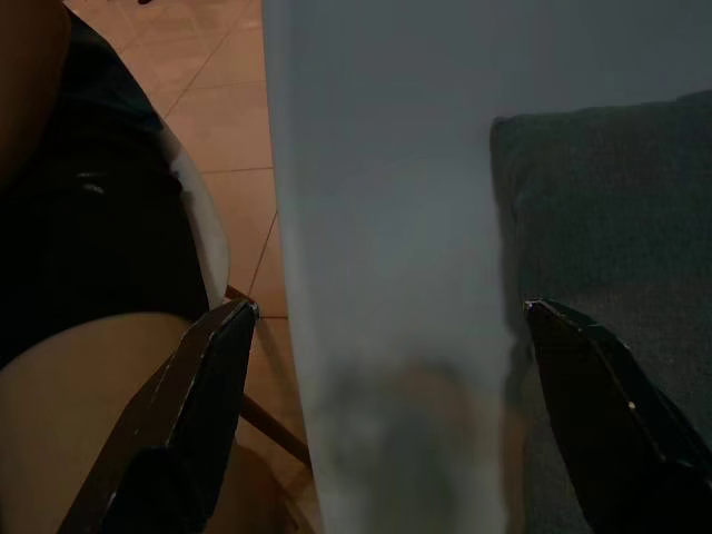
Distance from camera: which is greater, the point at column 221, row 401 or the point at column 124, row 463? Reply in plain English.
The point at column 221, row 401, it's more distant.

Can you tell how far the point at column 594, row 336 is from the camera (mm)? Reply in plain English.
84 mm.

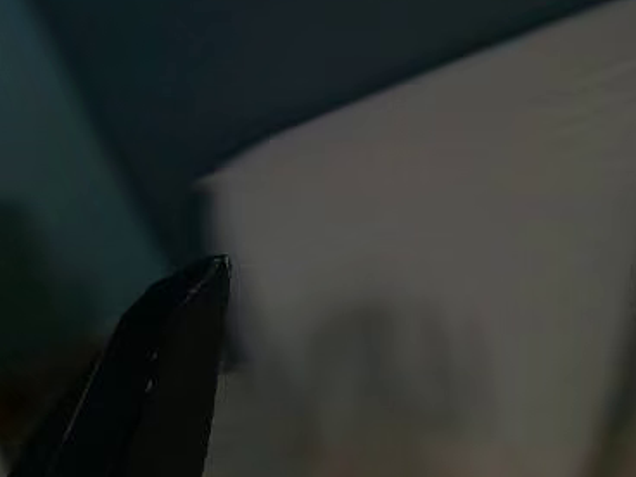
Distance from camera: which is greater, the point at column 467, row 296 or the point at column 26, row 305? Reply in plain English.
The point at column 26, row 305, it's more distant.

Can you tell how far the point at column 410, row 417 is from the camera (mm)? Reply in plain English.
443 mm.

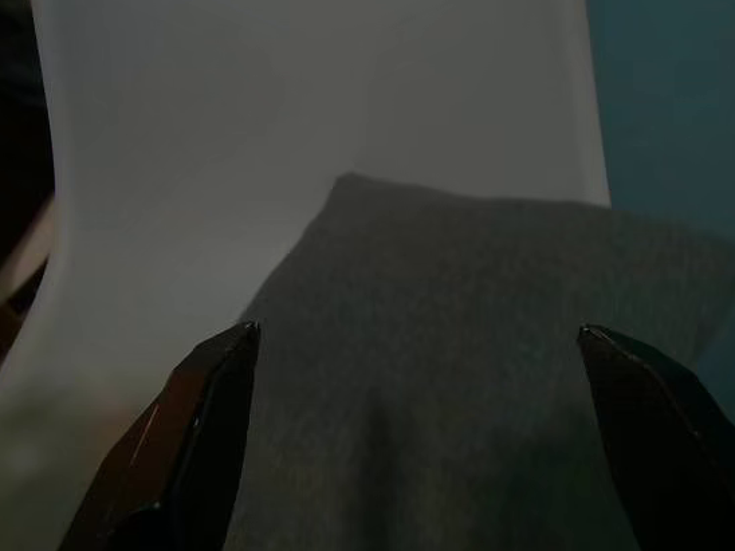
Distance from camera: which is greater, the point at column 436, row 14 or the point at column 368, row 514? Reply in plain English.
The point at column 436, row 14, it's more distant.

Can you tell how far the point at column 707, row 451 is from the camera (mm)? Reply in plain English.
72 mm.

